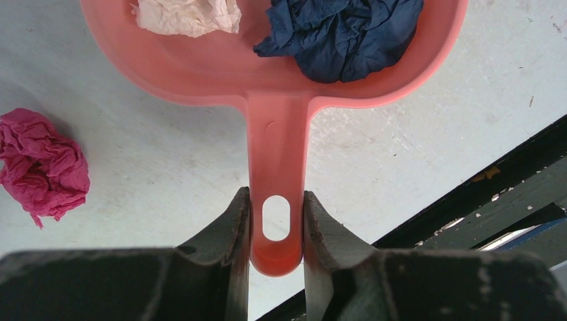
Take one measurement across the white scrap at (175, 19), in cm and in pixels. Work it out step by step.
True size ≈ 4.2 cm
Opposite edges: (136, 19), (239, 19)
Apparent size = 239 - 136 = 103 px
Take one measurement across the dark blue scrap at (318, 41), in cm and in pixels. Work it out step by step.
True size ≈ 6.4 cm
Opposite edges: (261, 41), (410, 41)
Apparent size = 410 - 261 = 149 px
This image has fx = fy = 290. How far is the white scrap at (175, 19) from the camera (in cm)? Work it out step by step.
Distance from the camera = focal length · true size / apparent size = 290 · 4.2 / 103 = 11.8 cm
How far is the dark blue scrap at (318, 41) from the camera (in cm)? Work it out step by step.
Distance from the camera = focal length · true size / apparent size = 290 · 6.4 / 149 = 12.5 cm
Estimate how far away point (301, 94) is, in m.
0.120
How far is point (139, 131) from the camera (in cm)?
16.0
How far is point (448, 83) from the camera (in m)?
0.157
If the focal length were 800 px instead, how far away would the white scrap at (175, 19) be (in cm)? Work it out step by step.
Distance from the camera = focal length · true size / apparent size = 800 · 4.2 / 103 = 32.6 cm
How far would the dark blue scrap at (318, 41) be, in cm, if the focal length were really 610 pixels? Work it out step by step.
Distance from the camera = focal length · true size / apparent size = 610 · 6.4 / 149 = 26.2 cm
